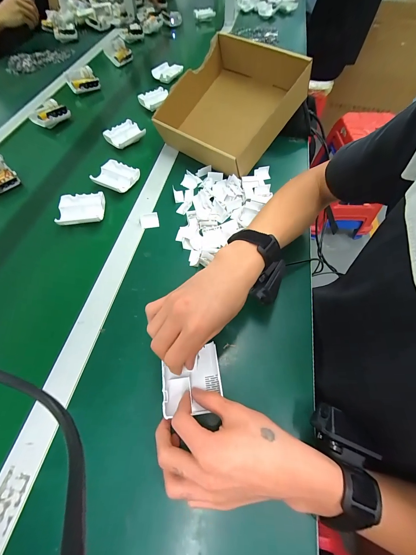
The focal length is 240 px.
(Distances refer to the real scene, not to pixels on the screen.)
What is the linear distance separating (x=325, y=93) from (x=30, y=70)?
52.39 inches

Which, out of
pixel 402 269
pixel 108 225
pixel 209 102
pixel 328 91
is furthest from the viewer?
pixel 328 91

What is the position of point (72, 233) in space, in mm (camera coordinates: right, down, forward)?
(-257, -84, 451)

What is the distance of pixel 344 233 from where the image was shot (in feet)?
4.267

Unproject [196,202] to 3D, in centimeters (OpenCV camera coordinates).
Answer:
(-2.4, -14.3, 46.1)

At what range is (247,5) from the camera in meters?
1.011

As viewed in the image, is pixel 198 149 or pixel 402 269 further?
pixel 198 149

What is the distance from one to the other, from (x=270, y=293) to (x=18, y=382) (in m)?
0.258

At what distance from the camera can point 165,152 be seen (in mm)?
537

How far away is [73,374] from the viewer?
0.309 m

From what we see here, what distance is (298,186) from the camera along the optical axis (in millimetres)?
354

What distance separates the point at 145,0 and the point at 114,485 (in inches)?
63.88

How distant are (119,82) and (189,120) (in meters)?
0.478

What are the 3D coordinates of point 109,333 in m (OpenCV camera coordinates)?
(-0.140, 0.080, 0.338)

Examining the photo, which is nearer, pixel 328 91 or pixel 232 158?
pixel 232 158

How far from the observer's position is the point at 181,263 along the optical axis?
0.406 metres

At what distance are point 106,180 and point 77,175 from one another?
11.3 cm

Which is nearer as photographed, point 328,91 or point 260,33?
point 260,33

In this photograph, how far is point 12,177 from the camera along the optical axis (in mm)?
482

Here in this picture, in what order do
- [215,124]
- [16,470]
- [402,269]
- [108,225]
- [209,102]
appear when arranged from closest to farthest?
[402,269]
[16,470]
[108,225]
[209,102]
[215,124]

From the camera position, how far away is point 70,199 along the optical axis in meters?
0.448

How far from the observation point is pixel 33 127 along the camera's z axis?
0.599 meters

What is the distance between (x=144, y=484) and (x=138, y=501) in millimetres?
14
